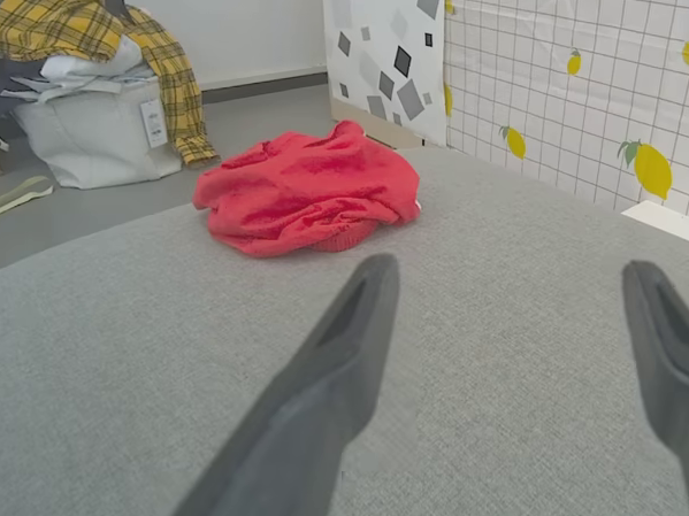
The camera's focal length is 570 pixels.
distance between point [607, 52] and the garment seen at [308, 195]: 747 mm
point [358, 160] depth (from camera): 465 mm
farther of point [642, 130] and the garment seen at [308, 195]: point [642, 130]
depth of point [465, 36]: 1207 mm
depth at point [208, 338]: 388 mm
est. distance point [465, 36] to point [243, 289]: 985 mm
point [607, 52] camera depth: 916 mm
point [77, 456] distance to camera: 335 mm
